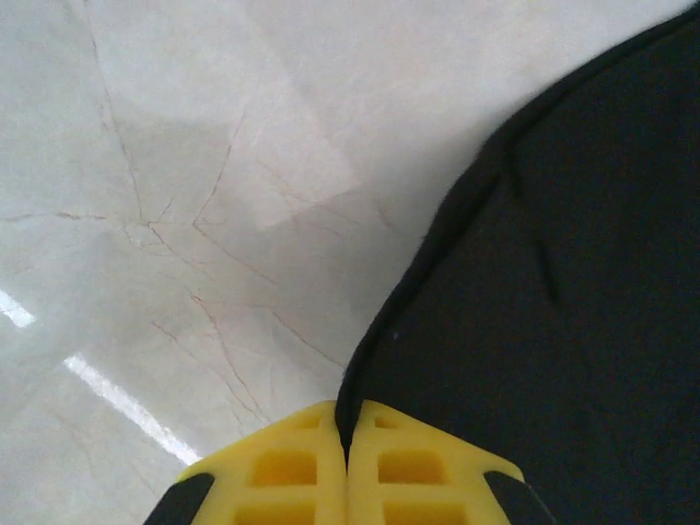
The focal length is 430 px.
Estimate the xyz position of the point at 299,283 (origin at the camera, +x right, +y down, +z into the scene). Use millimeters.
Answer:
(-16, 7, 152)

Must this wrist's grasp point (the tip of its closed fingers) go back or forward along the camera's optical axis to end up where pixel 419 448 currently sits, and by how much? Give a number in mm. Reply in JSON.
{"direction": "back", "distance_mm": 22}

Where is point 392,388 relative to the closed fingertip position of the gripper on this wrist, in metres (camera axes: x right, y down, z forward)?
(0.019, 0.016, 0.082)

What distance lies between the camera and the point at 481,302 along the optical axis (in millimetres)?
177

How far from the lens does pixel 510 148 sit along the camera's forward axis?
167mm

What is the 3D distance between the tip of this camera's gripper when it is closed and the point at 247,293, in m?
0.07

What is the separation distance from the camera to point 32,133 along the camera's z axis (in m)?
0.12

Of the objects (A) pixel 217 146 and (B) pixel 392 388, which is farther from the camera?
(B) pixel 392 388

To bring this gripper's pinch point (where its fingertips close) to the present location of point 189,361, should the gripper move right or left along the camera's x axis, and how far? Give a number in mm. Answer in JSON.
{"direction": "left", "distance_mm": 53}

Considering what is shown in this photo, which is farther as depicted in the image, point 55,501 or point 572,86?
point 572,86

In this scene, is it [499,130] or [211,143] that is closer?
[211,143]

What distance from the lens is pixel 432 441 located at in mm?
72

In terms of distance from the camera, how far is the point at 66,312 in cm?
12.8

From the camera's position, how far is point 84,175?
122mm

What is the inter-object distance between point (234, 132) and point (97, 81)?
1.54 inches

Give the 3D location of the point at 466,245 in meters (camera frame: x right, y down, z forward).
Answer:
(0.049, -0.007, 0.170)

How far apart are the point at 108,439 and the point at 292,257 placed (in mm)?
85

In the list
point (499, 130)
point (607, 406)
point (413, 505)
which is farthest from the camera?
point (607, 406)

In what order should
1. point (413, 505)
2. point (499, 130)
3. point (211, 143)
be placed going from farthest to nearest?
point (499, 130), point (211, 143), point (413, 505)

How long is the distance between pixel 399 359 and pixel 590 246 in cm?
9.9

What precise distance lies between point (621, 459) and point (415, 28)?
0.769 ft

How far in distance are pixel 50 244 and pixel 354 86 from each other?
0.11m

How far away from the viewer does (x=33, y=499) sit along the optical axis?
5.35 inches

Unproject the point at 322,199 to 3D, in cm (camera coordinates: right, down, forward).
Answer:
(-0.7, -2.2, 14.8)

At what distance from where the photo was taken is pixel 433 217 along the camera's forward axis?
16.5cm

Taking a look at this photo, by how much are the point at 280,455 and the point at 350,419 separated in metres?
0.02

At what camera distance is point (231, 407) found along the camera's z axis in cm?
15.3
